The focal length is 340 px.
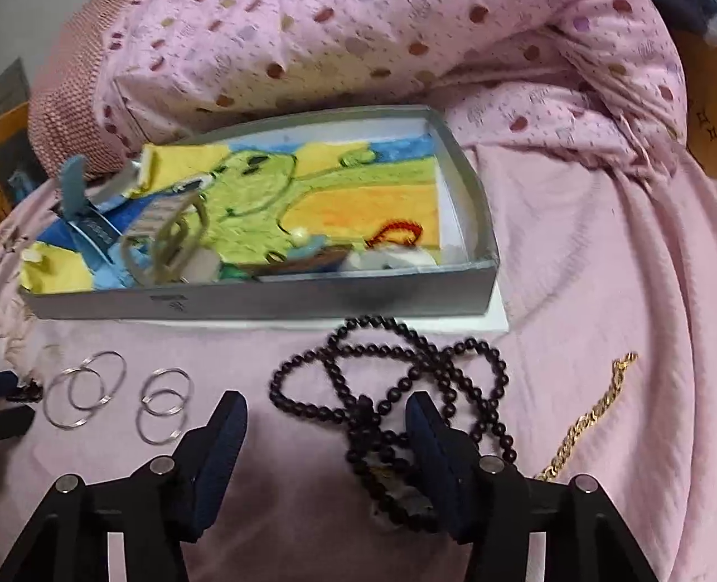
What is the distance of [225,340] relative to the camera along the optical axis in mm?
165

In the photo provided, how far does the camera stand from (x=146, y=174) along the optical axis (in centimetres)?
32.5

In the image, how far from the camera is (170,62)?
266 mm

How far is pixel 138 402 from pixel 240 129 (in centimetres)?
30.8

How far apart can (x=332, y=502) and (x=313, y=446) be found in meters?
0.02

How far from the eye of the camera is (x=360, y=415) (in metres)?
0.12

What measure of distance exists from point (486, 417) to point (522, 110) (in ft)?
1.02

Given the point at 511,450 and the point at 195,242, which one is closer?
the point at 511,450

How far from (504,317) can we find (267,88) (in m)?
0.30

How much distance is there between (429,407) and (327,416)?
0.04 metres

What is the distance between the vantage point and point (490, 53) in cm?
28.5

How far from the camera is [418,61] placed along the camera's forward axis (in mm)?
270

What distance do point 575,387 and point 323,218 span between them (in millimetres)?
187

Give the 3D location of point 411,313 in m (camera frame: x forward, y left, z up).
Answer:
(0.161, -0.025, -0.010)

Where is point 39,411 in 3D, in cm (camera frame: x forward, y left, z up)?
(12.9, 19.1, -7.1)

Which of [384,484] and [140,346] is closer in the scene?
[384,484]

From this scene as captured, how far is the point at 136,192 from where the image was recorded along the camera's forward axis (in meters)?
0.32

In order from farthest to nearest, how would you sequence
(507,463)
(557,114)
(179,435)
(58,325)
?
(557,114), (58,325), (179,435), (507,463)

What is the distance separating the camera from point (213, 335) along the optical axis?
0.553ft

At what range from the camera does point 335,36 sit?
24.4 cm

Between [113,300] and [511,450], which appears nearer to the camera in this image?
[511,450]

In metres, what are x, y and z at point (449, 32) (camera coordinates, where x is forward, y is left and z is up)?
(0.235, -0.087, 0.231)

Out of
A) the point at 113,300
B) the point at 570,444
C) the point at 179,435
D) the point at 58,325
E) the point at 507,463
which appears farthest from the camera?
the point at 58,325
